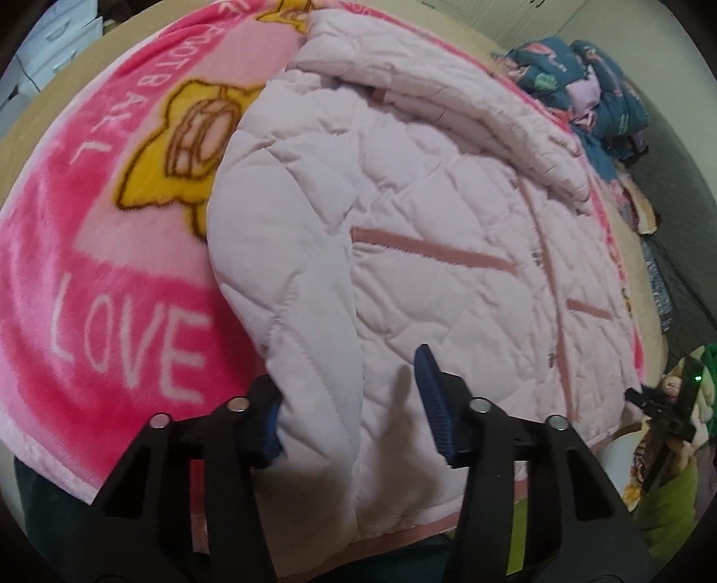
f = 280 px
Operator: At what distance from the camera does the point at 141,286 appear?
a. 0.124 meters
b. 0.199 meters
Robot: a
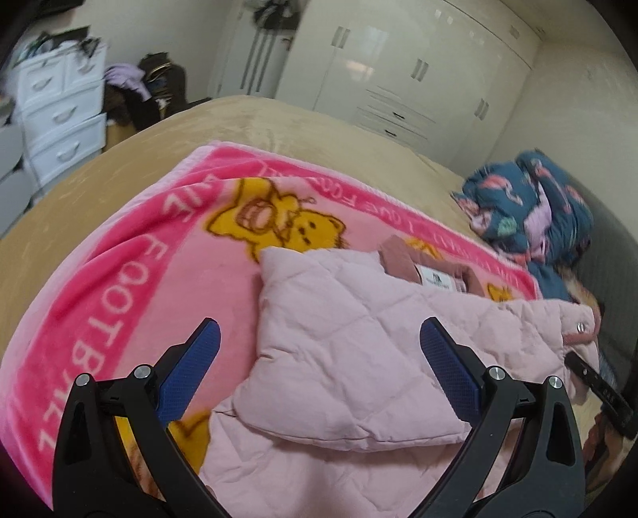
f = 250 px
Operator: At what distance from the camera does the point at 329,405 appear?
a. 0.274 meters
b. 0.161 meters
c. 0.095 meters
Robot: b
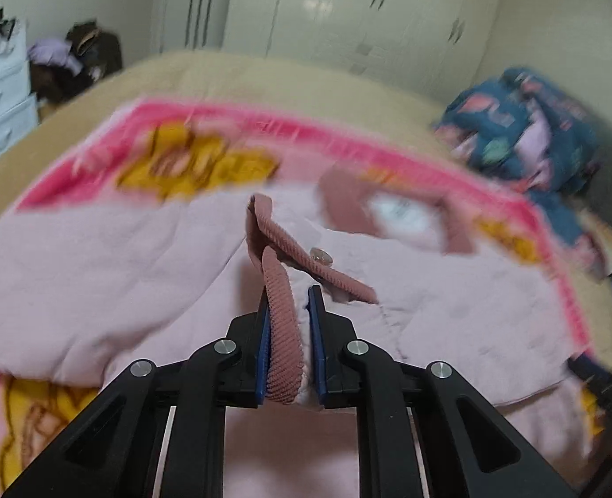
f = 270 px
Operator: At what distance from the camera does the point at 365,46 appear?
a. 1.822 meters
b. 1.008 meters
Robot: a
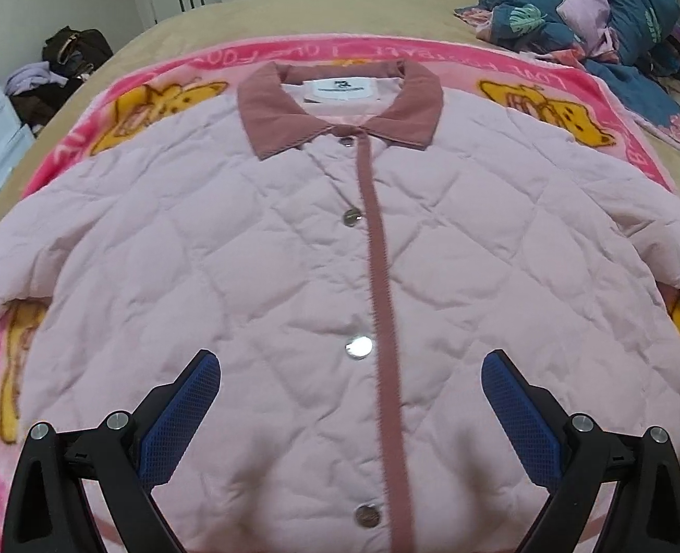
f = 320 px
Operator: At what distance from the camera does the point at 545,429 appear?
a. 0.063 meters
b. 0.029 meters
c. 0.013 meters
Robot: a
